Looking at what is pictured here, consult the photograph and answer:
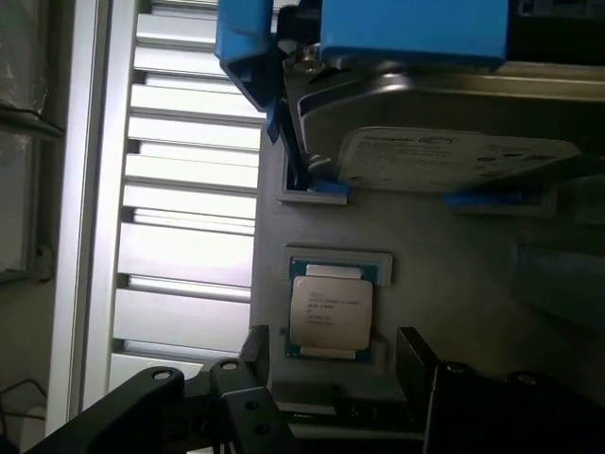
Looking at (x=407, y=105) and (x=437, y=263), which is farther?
(x=437, y=263)

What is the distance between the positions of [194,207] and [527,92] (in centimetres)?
18.5

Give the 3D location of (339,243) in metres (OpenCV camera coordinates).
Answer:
(0.021, 0.007, 0.205)

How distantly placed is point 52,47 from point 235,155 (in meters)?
1.119

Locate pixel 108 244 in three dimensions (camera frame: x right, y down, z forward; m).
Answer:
(-0.114, 0.008, 0.218)

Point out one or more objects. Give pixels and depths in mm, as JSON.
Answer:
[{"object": "cpu", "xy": [328, 318], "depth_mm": 193}, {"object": "silver hard drive", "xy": [454, 161], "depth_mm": 115}]

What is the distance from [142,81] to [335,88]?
188mm

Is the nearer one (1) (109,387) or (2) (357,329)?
(2) (357,329)

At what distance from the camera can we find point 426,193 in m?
0.202

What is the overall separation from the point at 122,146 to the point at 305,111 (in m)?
0.176

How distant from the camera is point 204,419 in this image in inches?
3.78

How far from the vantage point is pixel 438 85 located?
6.0 cm

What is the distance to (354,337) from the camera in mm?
193

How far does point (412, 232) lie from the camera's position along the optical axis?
0.203 metres

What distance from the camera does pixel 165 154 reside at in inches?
8.53

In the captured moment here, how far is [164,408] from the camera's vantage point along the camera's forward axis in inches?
3.52

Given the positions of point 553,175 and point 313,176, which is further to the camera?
point 313,176

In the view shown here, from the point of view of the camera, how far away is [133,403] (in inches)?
3.23
